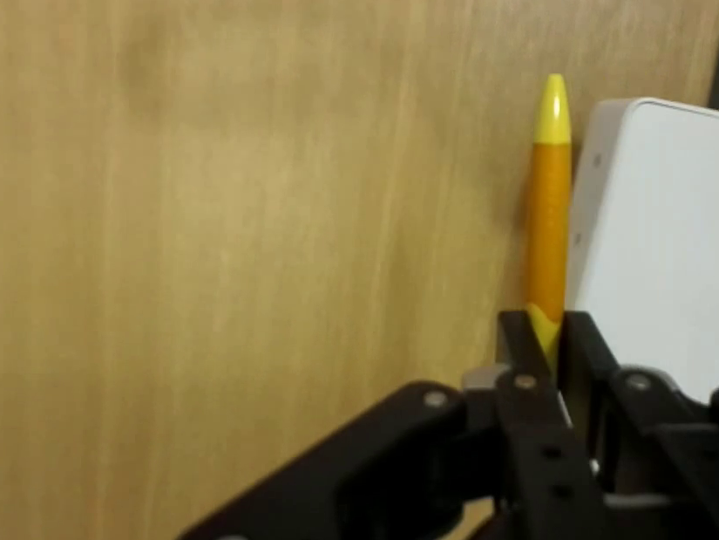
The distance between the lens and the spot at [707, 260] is 206 mm.
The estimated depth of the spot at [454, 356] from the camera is 315 mm.
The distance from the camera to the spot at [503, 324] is 158 mm.
